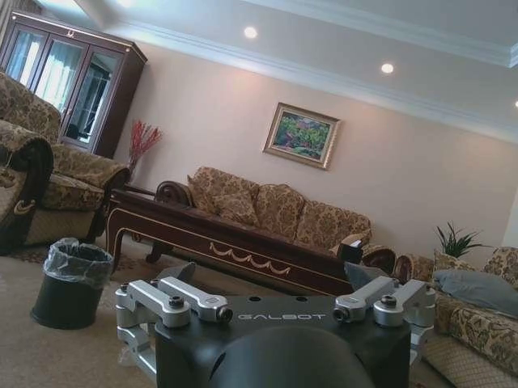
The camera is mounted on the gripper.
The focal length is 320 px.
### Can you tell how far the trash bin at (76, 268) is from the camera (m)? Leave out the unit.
1.128

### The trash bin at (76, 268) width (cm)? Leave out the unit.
20.2

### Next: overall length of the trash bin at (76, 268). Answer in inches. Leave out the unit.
13.2

